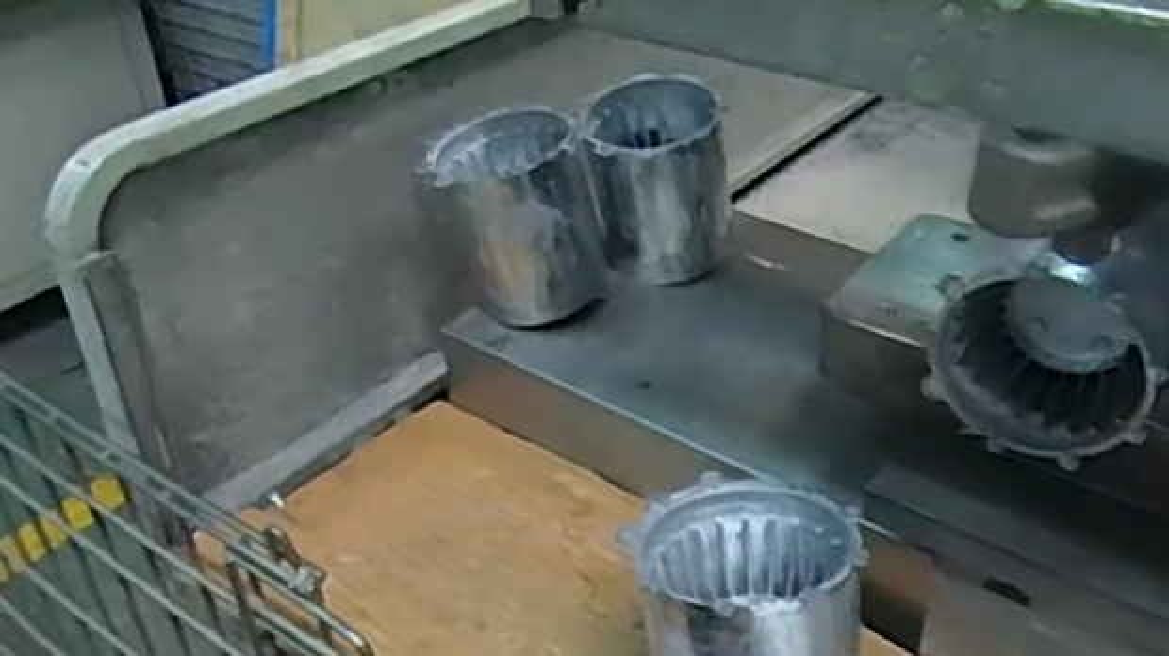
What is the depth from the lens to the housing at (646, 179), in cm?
71.8
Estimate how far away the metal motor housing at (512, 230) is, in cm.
69.0
